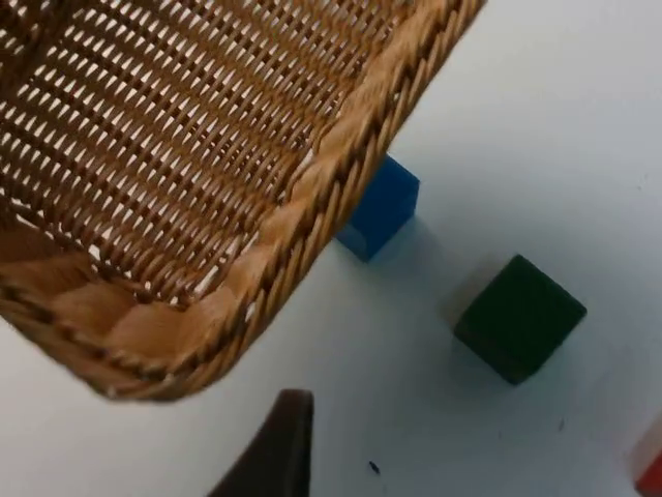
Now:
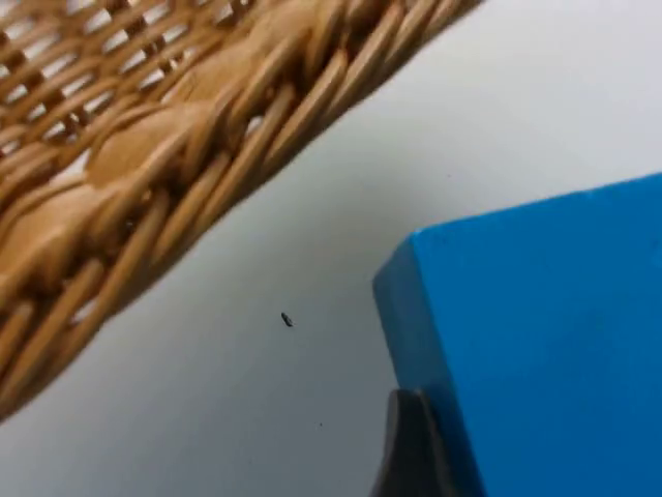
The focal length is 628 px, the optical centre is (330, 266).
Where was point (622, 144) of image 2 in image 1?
[501, 72]
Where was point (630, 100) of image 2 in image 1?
[499, 45]
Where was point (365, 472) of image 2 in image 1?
[394, 299]
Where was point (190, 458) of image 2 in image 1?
[289, 316]
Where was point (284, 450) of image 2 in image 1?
[343, 299]
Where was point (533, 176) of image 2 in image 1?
[450, 105]
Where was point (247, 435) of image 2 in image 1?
[318, 295]
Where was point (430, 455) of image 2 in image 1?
on the gripper
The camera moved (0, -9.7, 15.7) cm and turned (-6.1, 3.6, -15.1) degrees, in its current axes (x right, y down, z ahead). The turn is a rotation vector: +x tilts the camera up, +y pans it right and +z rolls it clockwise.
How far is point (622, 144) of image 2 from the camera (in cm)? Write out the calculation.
Same point in image 1: (501, 72)
Lens distortion: small
Corrected for the turn = (501, 72) rotated by (6.1, -3.6, 15.1) degrees = (519, 49)
Parallax in x = 519 - 622 = -103 px
Pixels from centre = 519 - 330 = 189 px
Depth = (focal length * move right - pixels from centre * move ahead) / parallax = (628 * 0 - 189 * 15.7) / (-103) = (0 - 2967.3) / (-103) = -2967.3 / (-103) = 28.8 cm
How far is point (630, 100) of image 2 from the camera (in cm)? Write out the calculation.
Same point in image 1: (499, 45)
Lens distortion: small
Corrected for the turn = (499, 45) rotated by (6.1, -3.6, 15.1) degrees = (525, 21)
Parallax in x = 525 - 630 = -105 px
Pixels from centre = 525 - 330 = 195 px
Depth = (focal length * move right - pixels from centre * move ahead) / parallax = (628 * 0 - 195 * 15.7) / (-105) = (0 - 3061.5) / (-105) = -3061.5 / (-105) = 29.2 cm
